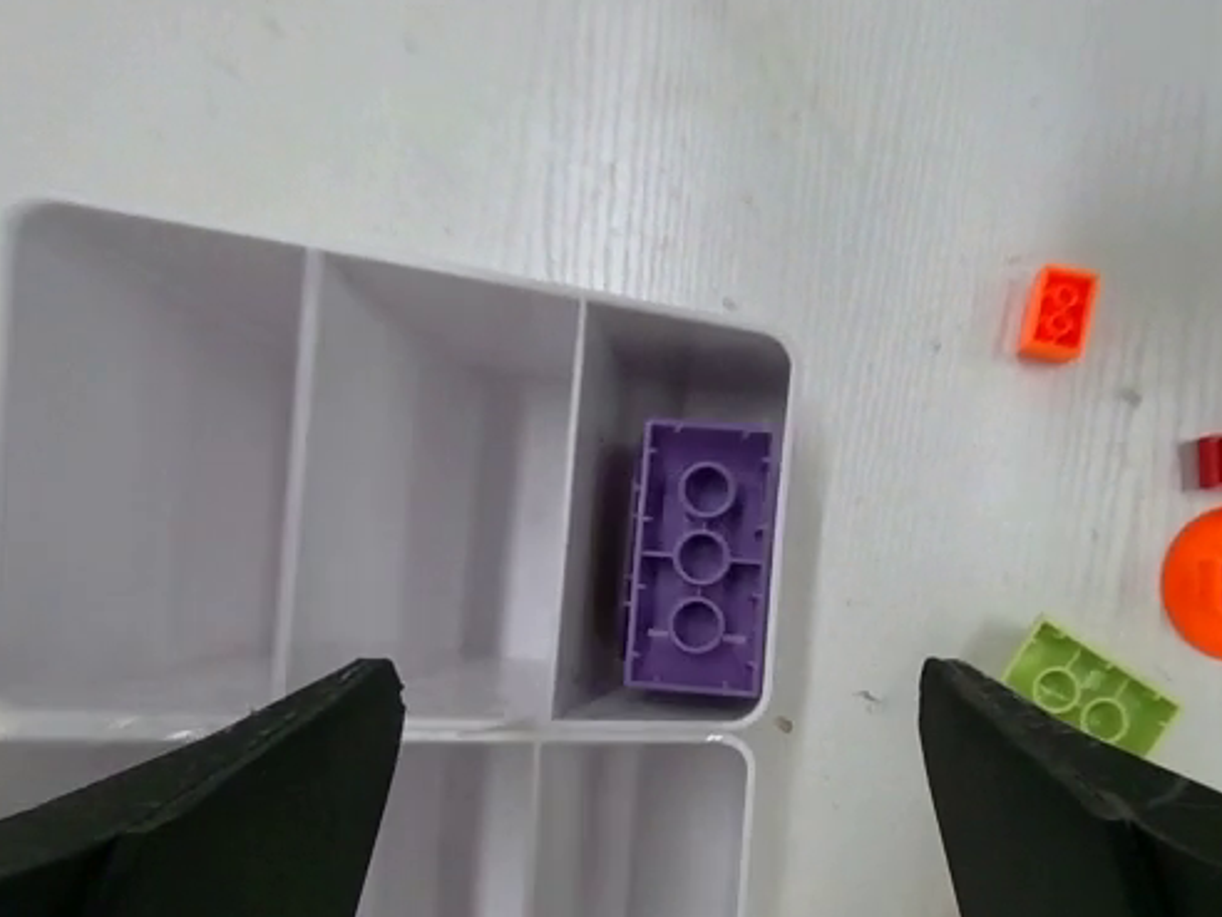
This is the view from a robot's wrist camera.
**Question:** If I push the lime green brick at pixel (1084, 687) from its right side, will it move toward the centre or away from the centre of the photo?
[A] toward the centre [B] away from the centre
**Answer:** [A]

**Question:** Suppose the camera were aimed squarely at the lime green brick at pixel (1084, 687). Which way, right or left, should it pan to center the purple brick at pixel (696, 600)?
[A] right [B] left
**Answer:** [B]

